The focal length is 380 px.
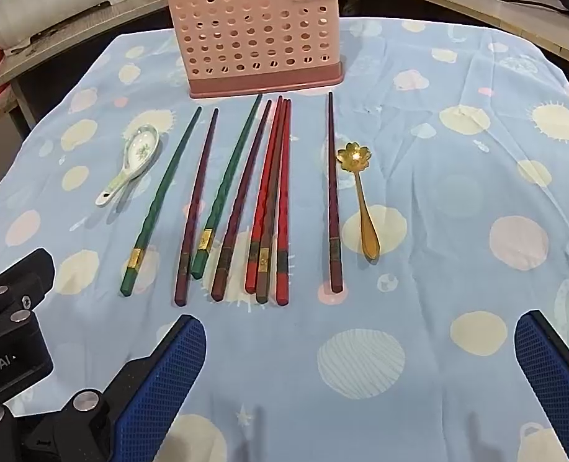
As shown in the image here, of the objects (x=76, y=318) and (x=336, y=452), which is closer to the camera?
(x=336, y=452)

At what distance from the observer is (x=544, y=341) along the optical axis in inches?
3.19

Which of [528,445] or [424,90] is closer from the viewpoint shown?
[528,445]

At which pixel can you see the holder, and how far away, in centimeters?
(257, 35), 36.8 centimeters

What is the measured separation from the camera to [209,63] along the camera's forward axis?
401 mm

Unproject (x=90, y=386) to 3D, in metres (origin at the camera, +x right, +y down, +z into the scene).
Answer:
(-0.130, 0.100, 0.214)

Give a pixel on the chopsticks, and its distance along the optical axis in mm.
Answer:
[240, 198], 301 mm

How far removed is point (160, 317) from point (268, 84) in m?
0.28

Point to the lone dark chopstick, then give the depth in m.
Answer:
[332,193], 0.294 m

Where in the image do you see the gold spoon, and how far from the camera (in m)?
[362,199], 0.288 m

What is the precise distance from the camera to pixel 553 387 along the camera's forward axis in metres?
0.07

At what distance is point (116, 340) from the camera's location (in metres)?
0.24

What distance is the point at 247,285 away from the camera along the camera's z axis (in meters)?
0.25

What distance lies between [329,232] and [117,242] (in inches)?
6.77

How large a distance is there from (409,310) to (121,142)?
34.2cm

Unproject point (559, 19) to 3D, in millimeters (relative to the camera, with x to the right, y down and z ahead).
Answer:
(480, -389, 487)

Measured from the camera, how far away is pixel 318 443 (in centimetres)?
18.0

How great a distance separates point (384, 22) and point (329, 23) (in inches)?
6.93

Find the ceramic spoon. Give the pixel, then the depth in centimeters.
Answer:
(129, 165), 36.0 centimeters

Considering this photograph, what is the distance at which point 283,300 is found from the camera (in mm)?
239

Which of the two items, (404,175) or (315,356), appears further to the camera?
(404,175)

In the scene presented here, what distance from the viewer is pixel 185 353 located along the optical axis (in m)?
0.10
